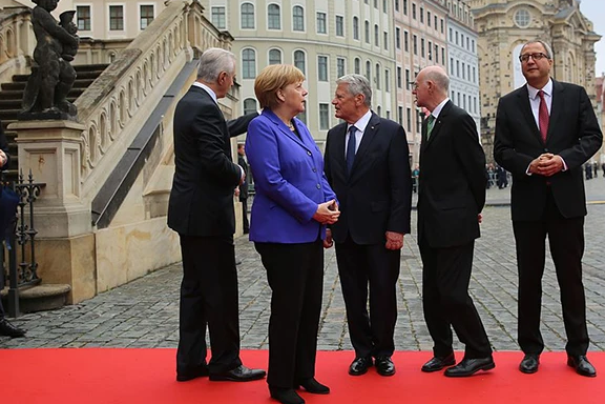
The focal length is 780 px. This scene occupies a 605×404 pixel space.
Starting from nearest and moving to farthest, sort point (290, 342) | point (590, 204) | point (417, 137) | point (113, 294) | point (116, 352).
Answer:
point (290, 342), point (116, 352), point (113, 294), point (590, 204), point (417, 137)

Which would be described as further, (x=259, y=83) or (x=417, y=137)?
(x=417, y=137)

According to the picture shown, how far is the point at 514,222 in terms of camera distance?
5325 millimetres

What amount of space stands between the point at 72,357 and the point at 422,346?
2608 millimetres

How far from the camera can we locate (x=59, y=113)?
818 cm

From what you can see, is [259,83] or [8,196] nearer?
[259,83]

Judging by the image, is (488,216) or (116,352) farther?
(488,216)

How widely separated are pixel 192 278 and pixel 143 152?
18.0 feet

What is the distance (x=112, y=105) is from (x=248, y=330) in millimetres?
4268

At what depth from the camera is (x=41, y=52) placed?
8.12 meters

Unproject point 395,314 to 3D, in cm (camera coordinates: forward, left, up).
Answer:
(522, -63, -75)

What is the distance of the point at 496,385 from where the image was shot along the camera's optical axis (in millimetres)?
4774

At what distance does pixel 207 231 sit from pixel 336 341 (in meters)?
1.81

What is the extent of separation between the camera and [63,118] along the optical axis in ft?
27.0

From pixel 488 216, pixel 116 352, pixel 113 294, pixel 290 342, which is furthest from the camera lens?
pixel 488 216

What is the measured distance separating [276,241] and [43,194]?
444 centimetres

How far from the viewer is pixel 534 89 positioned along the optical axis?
525 cm

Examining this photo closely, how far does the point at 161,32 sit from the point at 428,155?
793cm

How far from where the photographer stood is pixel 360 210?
512 cm

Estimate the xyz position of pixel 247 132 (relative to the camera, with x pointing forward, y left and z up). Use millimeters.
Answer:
(4951, 348, 444)

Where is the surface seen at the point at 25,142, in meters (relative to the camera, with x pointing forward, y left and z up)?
(8.17, 2.84, 0.61)

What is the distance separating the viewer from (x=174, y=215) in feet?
16.7

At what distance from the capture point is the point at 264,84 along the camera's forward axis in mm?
4646
